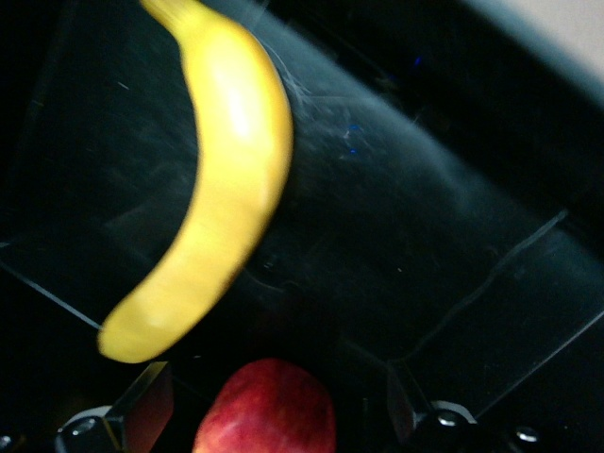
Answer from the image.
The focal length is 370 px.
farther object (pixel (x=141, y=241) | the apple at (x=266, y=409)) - pixel (x=141, y=241)
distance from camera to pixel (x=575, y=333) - 18.7cm
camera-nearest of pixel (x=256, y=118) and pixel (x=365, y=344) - pixel (x=256, y=118)
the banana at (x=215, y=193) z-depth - 15.2cm
